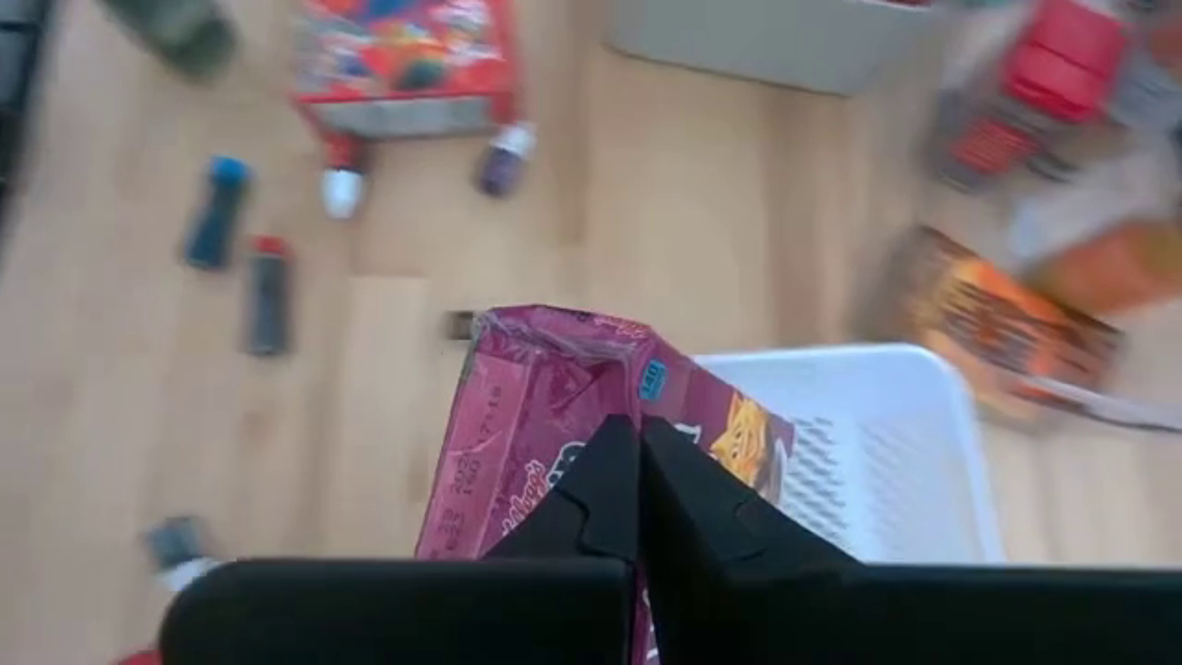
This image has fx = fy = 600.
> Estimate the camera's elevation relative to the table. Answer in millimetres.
330 mm
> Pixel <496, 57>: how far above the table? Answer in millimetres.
41 mm
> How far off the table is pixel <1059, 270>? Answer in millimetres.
25 mm
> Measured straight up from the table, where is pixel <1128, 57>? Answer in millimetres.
81 mm
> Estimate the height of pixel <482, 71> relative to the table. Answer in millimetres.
40 mm
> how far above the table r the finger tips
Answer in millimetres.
220 mm
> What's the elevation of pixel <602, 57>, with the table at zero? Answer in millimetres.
0 mm
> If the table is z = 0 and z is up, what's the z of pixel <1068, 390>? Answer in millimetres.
27 mm
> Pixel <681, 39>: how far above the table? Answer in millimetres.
28 mm
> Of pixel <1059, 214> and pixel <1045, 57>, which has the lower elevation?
pixel <1059, 214>
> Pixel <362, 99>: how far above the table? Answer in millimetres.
41 mm
